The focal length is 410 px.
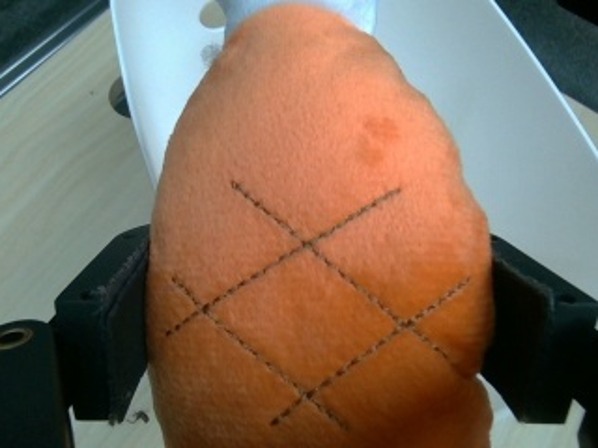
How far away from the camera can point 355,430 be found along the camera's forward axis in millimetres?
70

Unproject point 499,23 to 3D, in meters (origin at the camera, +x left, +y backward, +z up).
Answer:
(-0.102, -0.215, 0.103)

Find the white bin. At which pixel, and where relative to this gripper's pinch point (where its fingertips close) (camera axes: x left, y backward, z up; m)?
(554, 176), offset (-0.128, -0.101, 0.032)

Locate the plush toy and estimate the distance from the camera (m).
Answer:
(311,252), 0.069 m

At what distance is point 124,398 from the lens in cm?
7.0

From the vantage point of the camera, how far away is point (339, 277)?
0.226 ft

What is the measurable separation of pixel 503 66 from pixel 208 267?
213 mm

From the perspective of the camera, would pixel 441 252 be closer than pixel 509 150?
Yes

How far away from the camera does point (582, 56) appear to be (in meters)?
1.442

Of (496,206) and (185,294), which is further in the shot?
(496,206)

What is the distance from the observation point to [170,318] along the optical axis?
0.237 feet

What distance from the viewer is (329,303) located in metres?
0.069

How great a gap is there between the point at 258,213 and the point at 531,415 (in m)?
0.060

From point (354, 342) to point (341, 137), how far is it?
0.035 m

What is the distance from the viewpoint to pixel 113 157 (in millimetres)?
313

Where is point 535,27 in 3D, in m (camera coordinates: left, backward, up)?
(-0.810, -1.455, 0.679)

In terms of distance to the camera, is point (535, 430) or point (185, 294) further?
point (535, 430)

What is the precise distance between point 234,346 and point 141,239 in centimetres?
3.1

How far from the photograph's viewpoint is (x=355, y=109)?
0.239ft
